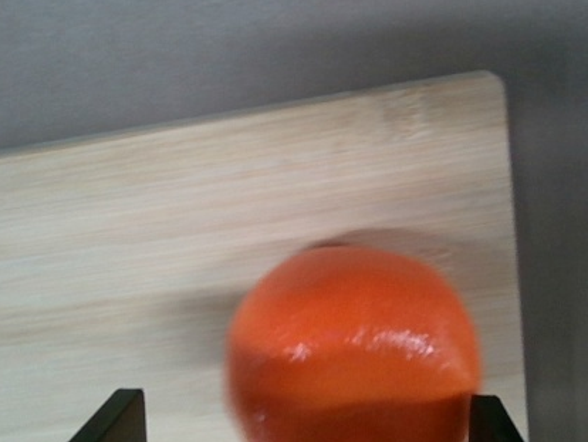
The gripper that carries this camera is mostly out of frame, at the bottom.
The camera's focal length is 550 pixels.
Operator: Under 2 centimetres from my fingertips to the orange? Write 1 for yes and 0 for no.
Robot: 0
